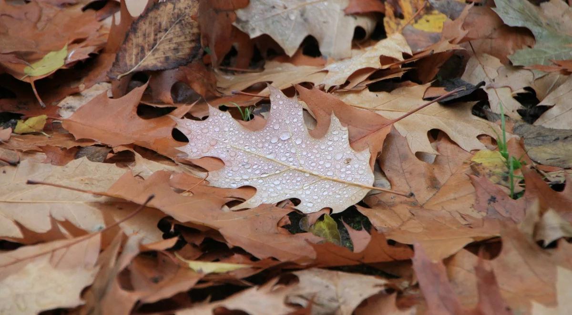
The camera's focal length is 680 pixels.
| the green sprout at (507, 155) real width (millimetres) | 13 |
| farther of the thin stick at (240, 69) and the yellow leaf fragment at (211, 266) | thin stick |
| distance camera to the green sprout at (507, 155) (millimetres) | 428 |
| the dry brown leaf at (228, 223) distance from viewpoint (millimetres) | 388 |
